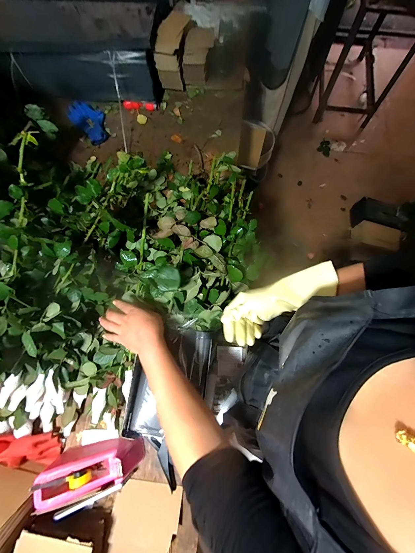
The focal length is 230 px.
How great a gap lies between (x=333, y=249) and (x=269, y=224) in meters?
0.44

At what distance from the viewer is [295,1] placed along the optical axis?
984 mm

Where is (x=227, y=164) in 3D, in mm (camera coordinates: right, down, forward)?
(52, -297, 617)

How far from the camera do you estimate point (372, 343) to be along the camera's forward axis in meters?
0.24

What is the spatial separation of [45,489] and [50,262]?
0.49 m

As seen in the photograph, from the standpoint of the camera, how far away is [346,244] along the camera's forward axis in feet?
4.94

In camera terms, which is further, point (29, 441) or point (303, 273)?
point (29, 441)

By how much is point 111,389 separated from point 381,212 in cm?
167.9

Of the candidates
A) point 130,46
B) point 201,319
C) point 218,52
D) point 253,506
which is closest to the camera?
point 253,506

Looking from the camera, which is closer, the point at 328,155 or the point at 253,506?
the point at 253,506

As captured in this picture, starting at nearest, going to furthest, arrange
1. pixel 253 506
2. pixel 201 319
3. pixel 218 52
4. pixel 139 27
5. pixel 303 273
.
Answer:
pixel 253 506
pixel 303 273
pixel 201 319
pixel 218 52
pixel 139 27

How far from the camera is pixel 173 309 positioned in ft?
1.78

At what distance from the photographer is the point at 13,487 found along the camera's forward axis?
1.798 ft

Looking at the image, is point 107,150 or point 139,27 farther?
point 139,27

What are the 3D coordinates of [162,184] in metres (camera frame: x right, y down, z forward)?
(-0.153, -0.313, 0.785)

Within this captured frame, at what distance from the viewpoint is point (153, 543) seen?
52.4 cm

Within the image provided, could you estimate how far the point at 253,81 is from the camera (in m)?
1.27

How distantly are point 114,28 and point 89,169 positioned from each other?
868 mm

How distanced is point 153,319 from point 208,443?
0.765 feet

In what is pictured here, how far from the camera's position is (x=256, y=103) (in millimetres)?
1355

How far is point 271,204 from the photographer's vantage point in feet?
5.38

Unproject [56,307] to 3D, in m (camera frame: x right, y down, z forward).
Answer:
(-0.338, 0.069, 0.522)

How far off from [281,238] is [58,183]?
1.28 meters
